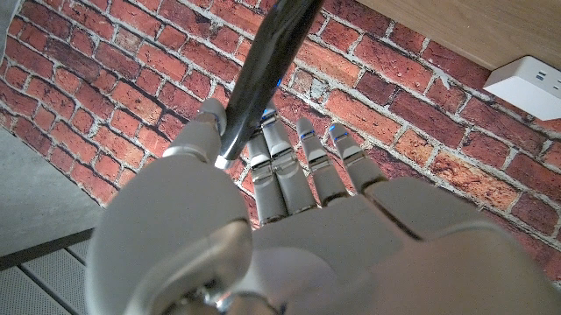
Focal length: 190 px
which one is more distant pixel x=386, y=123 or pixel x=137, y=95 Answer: pixel x=137, y=95
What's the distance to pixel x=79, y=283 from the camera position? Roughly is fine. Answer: 42in
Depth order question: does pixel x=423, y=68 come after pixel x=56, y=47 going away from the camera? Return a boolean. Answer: false
